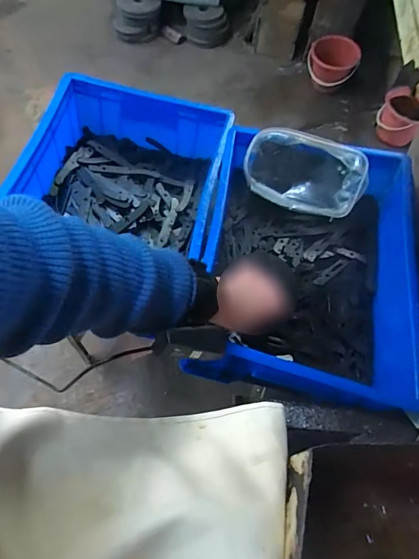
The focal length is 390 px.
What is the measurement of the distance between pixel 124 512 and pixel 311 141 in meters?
0.572

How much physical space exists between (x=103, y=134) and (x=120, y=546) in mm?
675

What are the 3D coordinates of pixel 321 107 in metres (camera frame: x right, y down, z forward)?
(0.606, -0.930, 2.121)

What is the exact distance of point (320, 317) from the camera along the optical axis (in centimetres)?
61.9

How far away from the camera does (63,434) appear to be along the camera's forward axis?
389 millimetres

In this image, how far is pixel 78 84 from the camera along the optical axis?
683 mm

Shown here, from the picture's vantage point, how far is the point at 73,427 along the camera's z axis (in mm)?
404

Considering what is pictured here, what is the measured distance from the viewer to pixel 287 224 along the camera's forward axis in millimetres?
680

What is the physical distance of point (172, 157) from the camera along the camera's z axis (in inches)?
30.69

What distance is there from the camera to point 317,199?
0.650 metres

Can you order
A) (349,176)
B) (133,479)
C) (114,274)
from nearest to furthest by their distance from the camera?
(114,274), (133,479), (349,176)

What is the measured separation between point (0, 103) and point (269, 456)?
2017 millimetres

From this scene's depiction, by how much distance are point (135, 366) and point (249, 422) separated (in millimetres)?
828

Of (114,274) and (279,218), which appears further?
(279,218)

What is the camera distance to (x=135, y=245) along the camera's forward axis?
0.334 meters

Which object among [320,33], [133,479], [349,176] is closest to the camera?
[133,479]

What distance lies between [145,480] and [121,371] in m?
0.882

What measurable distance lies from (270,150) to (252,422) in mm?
431

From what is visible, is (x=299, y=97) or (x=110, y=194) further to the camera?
(x=299, y=97)

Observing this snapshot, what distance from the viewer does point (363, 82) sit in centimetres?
204.1

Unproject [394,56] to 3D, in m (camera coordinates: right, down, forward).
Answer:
(0.906, -1.095, 1.920)

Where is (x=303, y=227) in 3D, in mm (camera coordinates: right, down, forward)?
(160, -89, 669)

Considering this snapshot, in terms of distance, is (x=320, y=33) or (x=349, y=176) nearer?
(x=349, y=176)
